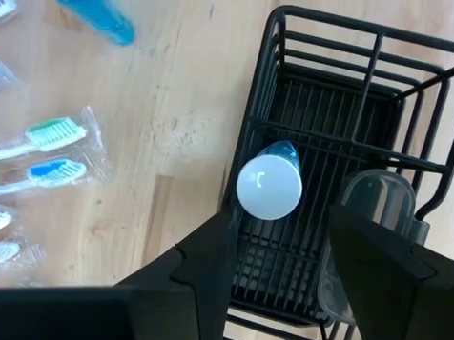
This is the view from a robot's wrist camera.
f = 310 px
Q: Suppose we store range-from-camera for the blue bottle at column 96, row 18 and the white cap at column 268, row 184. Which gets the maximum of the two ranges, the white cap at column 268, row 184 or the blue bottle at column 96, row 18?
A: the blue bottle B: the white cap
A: A
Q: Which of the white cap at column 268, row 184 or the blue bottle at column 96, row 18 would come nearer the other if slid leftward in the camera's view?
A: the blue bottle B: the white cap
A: B
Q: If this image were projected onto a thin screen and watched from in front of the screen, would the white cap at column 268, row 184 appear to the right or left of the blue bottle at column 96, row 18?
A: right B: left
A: A
